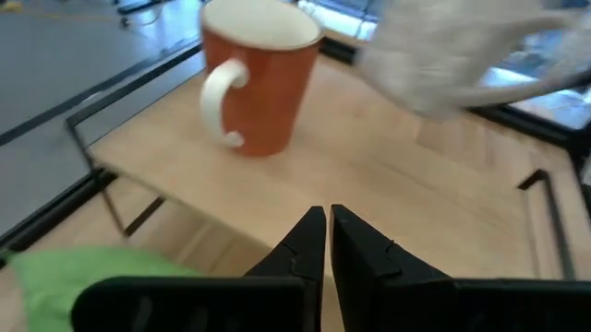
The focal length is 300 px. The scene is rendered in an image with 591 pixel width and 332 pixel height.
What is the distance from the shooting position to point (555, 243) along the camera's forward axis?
25.4 cm

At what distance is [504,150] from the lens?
651mm

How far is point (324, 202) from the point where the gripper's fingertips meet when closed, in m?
0.167

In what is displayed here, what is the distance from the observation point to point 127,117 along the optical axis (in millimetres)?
313

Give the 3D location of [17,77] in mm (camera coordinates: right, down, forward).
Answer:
(-1746, -567, 1839)

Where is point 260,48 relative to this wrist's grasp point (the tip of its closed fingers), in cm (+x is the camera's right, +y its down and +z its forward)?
(-3.5, -10.1, 9.3)

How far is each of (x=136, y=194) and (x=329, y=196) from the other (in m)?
0.280

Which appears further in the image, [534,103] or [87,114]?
[534,103]

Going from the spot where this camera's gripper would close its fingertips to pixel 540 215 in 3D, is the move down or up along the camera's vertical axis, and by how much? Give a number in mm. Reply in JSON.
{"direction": "down", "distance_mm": 28}

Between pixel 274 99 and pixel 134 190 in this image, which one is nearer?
pixel 274 99

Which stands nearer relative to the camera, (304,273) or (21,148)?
(304,273)

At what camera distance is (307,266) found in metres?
0.063

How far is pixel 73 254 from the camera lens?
0.331m

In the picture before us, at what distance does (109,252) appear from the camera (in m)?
0.344

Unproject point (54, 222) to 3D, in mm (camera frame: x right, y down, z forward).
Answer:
(-293, 65, 355)

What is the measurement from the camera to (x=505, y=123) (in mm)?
714

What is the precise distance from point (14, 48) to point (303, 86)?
2737 millimetres

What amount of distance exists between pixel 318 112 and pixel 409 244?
188mm

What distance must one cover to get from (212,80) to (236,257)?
0.824ft

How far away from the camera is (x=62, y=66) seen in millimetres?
1989

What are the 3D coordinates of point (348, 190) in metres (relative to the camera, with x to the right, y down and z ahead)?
(0.049, 0.021, 0.291)

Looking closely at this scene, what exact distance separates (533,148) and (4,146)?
219.7 centimetres

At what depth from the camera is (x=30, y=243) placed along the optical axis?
1.101ft

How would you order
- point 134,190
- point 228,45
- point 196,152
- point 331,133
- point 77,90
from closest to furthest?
point 228,45 → point 196,152 → point 331,133 → point 134,190 → point 77,90

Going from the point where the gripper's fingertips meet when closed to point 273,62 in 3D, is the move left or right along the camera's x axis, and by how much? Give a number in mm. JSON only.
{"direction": "left", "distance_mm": 27}

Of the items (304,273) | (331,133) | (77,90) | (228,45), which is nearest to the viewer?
(304,273)

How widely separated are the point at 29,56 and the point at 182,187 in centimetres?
255.6
